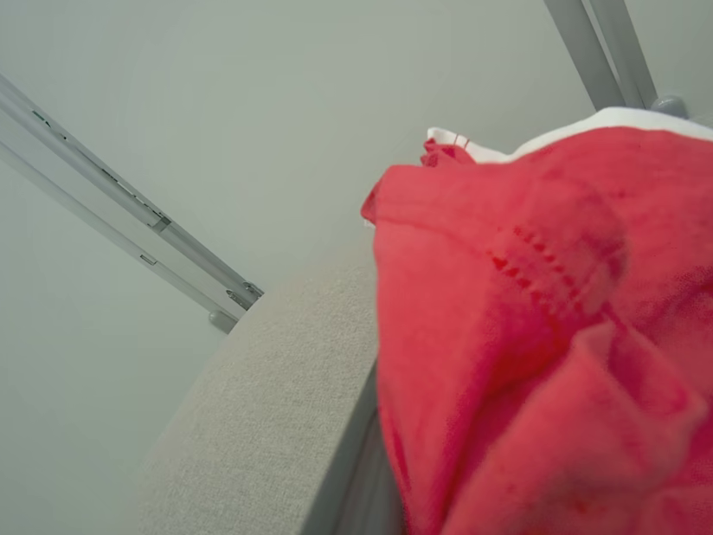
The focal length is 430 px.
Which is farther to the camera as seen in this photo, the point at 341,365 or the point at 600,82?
the point at 600,82

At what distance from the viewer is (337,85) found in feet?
2.284

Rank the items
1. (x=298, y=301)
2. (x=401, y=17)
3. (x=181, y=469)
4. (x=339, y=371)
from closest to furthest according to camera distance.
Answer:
(x=339, y=371) → (x=181, y=469) → (x=298, y=301) → (x=401, y=17)

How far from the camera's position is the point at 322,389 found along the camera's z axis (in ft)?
1.064

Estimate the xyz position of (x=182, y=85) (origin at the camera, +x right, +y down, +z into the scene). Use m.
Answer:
(-0.319, -0.337, 0.827)

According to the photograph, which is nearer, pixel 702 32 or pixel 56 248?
pixel 702 32

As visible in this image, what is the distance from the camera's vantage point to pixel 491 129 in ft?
2.087

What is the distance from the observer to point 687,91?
18.73 inches

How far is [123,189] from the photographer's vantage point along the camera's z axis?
109.7cm

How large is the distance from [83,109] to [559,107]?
97.7 centimetres

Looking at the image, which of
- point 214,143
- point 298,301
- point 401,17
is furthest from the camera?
point 214,143

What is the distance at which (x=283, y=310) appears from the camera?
20.11 inches

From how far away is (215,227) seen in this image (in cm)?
112.4

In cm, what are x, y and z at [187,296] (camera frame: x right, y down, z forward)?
(-42.8, 7.4, 115.1)

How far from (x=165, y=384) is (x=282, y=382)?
2.710 ft

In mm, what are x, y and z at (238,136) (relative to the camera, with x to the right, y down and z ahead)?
(-227, -256, 865)

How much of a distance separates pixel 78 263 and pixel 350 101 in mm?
712

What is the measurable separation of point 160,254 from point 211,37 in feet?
1.939

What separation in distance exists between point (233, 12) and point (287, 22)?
94mm

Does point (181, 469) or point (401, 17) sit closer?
point (181, 469)

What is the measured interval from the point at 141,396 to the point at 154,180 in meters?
0.504

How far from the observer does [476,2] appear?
1.718ft

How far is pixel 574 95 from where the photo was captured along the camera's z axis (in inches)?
21.63
